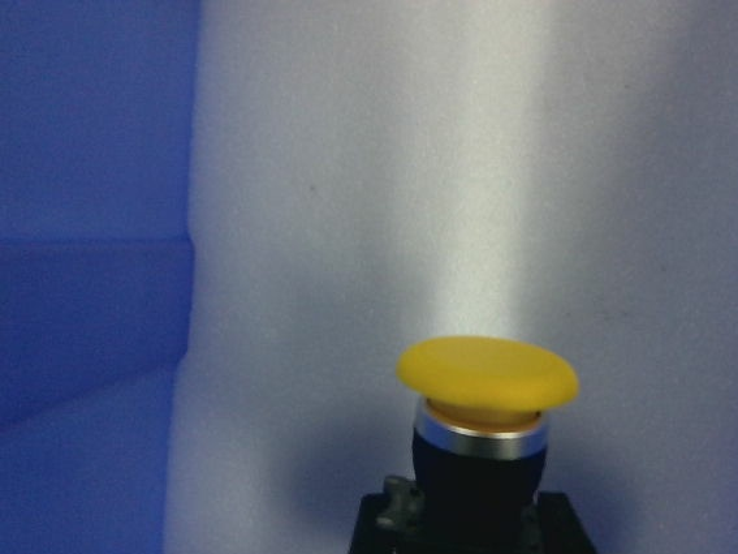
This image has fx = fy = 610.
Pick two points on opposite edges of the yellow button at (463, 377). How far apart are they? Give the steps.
Physical size ≈ 4.6 cm
Opposite edges: (397, 369), (576, 391)
Size in the image = √((576 - 397)² + (391 - 369)²) = 180 px
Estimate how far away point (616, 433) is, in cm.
18.0
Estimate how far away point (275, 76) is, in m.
0.17
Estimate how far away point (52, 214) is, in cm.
11.2
